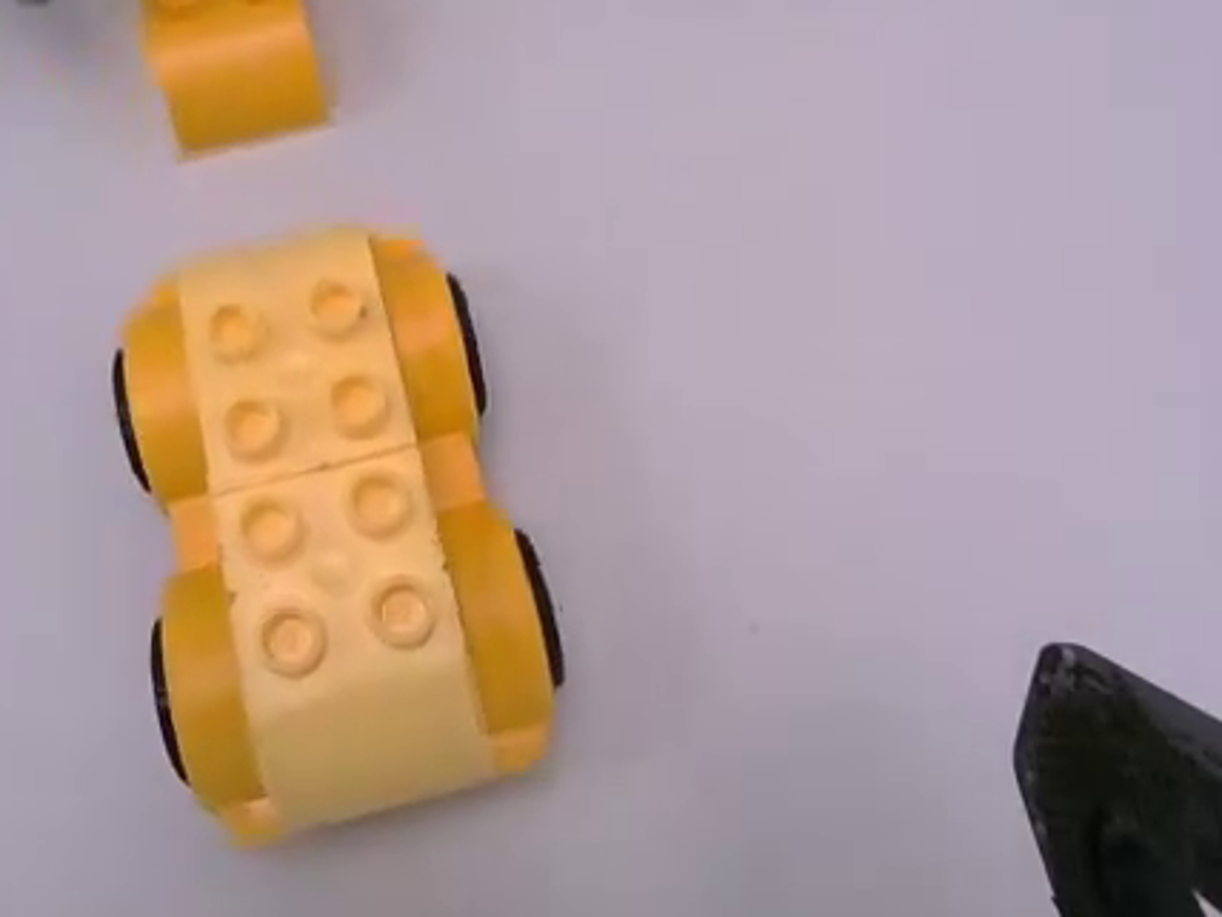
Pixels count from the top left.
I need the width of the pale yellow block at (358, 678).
0.031 meters.
